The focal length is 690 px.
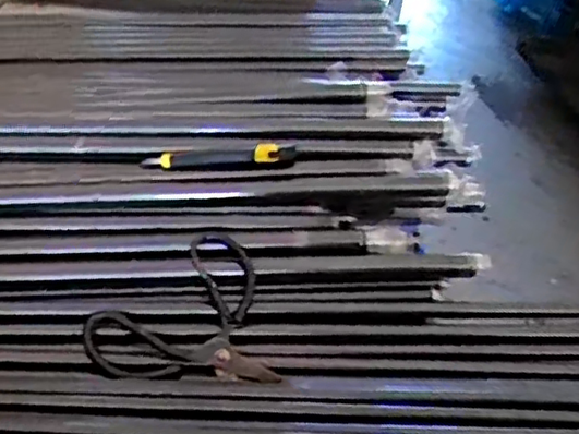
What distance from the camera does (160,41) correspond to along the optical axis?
3.295 ft

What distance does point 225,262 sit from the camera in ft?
2.13

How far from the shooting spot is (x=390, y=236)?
0.70 m

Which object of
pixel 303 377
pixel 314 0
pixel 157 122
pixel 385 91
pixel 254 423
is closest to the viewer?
pixel 254 423

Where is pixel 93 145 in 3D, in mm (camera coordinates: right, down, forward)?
(-204, -74, 712)

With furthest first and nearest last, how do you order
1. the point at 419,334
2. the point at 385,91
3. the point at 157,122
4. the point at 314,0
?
1. the point at 314,0
2. the point at 385,91
3. the point at 157,122
4. the point at 419,334

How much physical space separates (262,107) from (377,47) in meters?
0.29

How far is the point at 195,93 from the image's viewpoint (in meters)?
0.81

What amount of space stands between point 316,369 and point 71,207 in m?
0.28

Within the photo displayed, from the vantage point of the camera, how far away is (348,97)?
0.80m

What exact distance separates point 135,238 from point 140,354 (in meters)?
0.12

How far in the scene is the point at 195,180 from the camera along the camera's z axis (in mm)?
707

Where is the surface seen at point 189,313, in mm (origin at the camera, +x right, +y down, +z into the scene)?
(-91, 87, 622)

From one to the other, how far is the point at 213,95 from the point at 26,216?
257 mm

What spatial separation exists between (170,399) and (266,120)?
34.5cm

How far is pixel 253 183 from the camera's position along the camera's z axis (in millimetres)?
711

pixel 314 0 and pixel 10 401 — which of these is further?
pixel 314 0

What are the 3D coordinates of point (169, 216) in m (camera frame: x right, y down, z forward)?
(-0.120, -0.001, 0.689)

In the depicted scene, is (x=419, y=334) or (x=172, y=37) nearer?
(x=419, y=334)

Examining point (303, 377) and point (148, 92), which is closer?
point (303, 377)

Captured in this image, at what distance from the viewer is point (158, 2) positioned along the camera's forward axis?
1242 millimetres

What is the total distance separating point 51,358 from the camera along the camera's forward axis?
584mm

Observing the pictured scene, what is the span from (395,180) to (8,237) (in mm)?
395
